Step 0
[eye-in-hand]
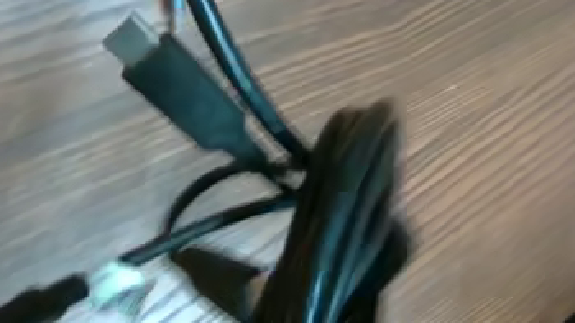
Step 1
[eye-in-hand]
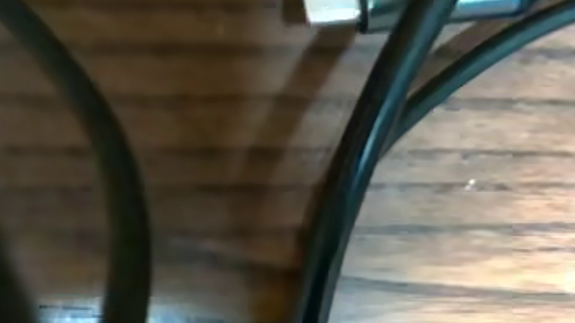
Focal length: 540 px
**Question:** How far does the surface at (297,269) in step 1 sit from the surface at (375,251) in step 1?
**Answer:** 1.4 centimeters

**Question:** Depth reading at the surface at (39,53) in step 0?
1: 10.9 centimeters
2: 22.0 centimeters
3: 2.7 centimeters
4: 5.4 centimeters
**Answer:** 2: 22.0 centimeters

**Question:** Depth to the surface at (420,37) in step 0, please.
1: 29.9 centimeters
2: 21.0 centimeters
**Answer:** 1: 29.9 centimeters

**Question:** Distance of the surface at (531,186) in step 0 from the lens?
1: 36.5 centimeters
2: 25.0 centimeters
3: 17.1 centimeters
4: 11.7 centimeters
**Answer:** 1: 36.5 centimeters

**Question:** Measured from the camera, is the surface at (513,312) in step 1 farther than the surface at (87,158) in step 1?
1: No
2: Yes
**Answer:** 2: Yes

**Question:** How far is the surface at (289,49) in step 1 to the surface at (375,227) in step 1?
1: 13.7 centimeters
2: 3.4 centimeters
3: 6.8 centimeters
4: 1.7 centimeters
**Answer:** 2: 3.4 centimeters

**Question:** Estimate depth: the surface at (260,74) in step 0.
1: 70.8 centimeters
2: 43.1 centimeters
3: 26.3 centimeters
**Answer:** 3: 26.3 centimeters

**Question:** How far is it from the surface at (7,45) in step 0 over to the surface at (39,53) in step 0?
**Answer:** 1.2 centimeters

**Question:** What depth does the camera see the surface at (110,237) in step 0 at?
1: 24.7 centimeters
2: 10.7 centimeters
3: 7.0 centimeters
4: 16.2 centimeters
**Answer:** 1: 24.7 centimeters

